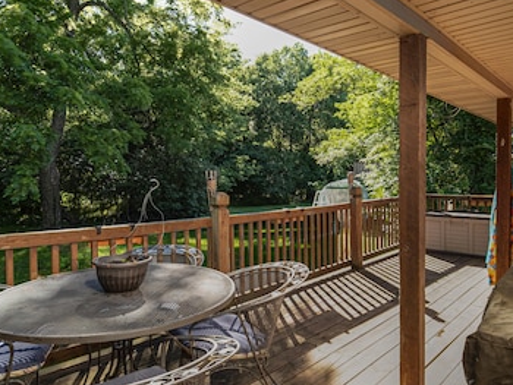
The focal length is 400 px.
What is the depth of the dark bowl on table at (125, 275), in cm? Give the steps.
Edge pixels: (92, 262), (150, 262)
True size ≈ 31.4 cm
Size in pixels = 150 − 92 = 58 px
Depth = focal length × true size ÷ size in pixels = 400 × 31.4 ÷ 58 = 216.6 cm
